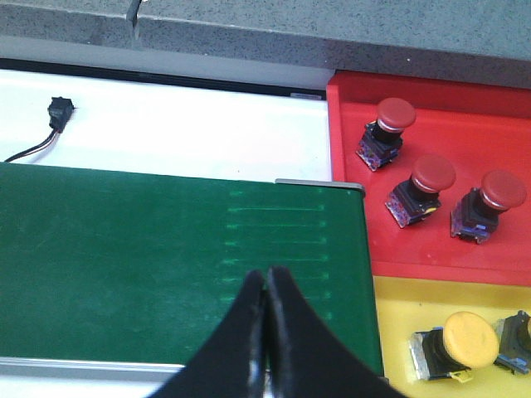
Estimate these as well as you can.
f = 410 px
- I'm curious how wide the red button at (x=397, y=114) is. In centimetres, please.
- Approximately 3.5 cm
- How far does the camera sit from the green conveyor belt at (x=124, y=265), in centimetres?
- Approximately 29.9 cm
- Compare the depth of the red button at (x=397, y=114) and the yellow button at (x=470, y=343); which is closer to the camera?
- The yellow button
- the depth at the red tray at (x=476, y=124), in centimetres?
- Approximately 50.1 cm
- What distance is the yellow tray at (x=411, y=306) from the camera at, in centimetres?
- Approximately 37.0 cm
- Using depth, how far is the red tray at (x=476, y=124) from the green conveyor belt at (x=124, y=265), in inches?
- Approximately 17.1 in
